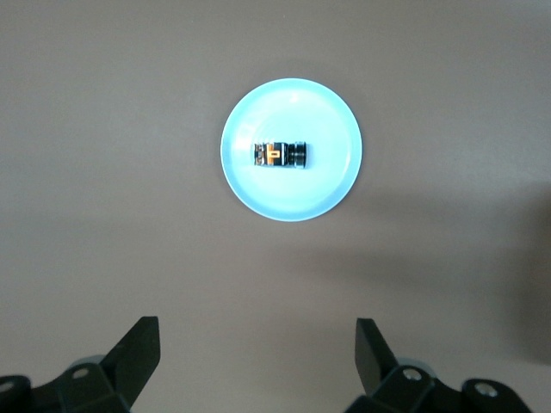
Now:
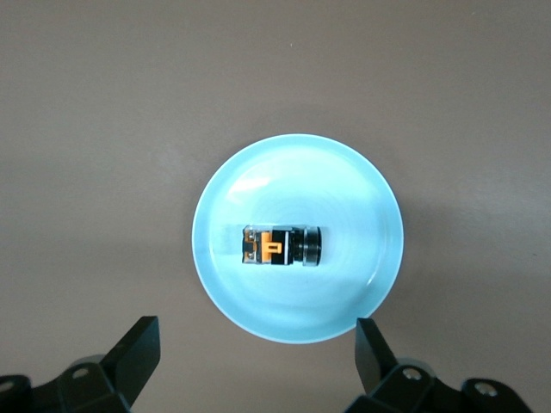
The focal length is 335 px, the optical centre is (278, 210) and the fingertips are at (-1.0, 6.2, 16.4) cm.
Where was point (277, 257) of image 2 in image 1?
[277, 160]
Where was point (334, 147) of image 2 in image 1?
[316, 88]
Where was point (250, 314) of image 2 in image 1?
[260, 201]
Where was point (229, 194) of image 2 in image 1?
[244, 123]
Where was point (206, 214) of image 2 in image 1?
[229, 137]
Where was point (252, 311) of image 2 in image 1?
[261, 200]
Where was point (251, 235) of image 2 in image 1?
[260, 146]
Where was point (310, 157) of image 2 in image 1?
[299, 95]
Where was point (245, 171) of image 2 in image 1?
[255, 106]
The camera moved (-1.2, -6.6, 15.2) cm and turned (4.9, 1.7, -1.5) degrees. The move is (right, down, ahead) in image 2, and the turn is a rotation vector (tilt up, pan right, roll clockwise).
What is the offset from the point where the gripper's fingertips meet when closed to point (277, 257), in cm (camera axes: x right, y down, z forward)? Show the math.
Match in image 1: (277, 160)
Lens distortion: small
With the camera's turn undone = (277, 160) rotated by (-4.9, -1.7, 1.5) degrees = (268, 189)
Parallax in y = 189 − 257 = -68 px
Pixels from centre = 189 − 210 = -21 px
Depth = (focal length × move down − pixels from centre × move ahead) ÷ parallax = (335 × (-6.6) − (-21) × 15.2) ÷ (-68) = (-2211 − (-319.2)) ÷ (-68) = -1891.8 ÷ (-68) = 27.8 cm
Right of the camera = (x − centre x) × depth ÷ focal length = (277 − 278) × 27.8 ÷ 335 = -0.1 cm
Down from the camera = (y − centre y) × depth ÷ focal length = (257 − 210) × 27.8 ÷ 335 = 3.9 cm
Offset = (right, down, depth) − fingertips = (-0.1, 3.9, 27.8) − (-1.0, 6.2, 16.4) = (0.9, -2.3, 11.4) cm
If I closed now, would that point be between the fingertips? no
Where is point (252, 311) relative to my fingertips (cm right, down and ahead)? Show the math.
Match in image 1: (261, 200)
Lens distortion: small
With the camera's turn undone = (261, 200) rotated by (-4.9, -1.7, 1.5) degrees = (251, 228)
Parallax in y = 228 − 311 = -83 px
Pixels from centre = 228 − 210 = 18 px
Depth = (focal length × move down − pixels from centre × move ahead) ÷ parallax = (335 × (-6.6) − 18 × 15.2) ÷ (-83) = (-2211 − 273.6) ÷ (-83) = -2484.6 ÷ (-83) = 29.9 cm
Right of the camera = (x − centre x) × depth ÷ focal length = (252 − 278) × 29.9 ÷ 335 = -2.3 cm
Down from the camera = (y − centre y) × depth ÷ focal length = (311 − 210) × 29.9 ÷ 335 = 9.0 cm
Offset = (right, down, depth) − fingertips = (-2.3, 9.0, 29.9) − (-1.0, 6.2, 16.4) = (-1.3, 2.8, 13.5) cm
If I closed now, would that point be between the fingertips? no
